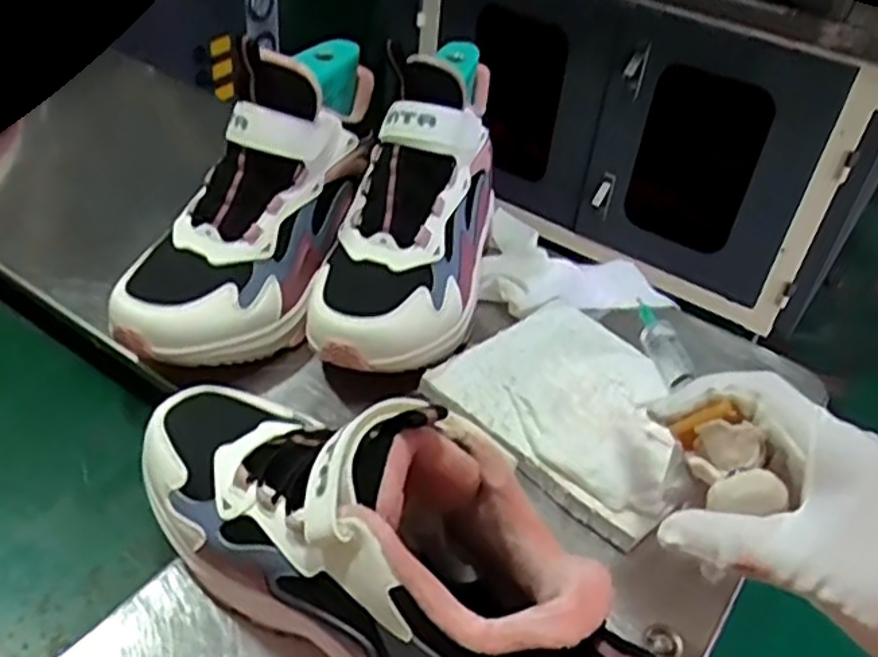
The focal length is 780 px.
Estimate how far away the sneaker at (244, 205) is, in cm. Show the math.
Opposite edges: (323, 41), (207, 367)
Physical size parallel to the image plane ≈ 21.5 cm
Size in pixels = sqrt((323 - 207)^2 + (367 - 41)^2) = 346 px
Distance = focal length * physical size / size in pixels = 780 * 21.5 / 346 = 48.5 cm
